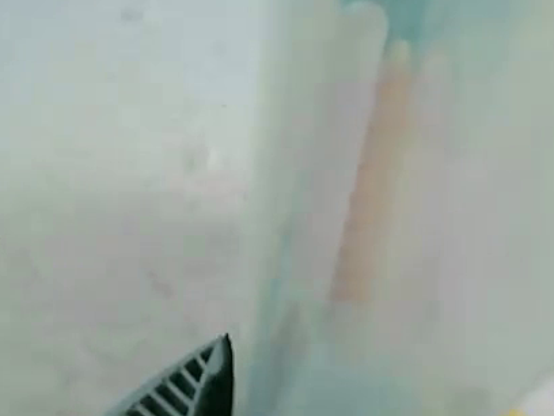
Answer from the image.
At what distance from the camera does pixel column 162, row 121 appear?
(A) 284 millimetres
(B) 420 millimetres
A
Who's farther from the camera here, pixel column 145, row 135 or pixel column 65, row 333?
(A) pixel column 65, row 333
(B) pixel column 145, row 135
B
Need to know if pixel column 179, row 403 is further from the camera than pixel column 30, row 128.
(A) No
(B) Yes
A
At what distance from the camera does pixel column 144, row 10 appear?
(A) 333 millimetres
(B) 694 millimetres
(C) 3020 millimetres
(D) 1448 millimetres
A
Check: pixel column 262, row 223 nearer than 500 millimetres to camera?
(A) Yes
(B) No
A
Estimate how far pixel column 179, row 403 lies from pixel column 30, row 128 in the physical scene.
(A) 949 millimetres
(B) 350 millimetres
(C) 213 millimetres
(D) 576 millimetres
C
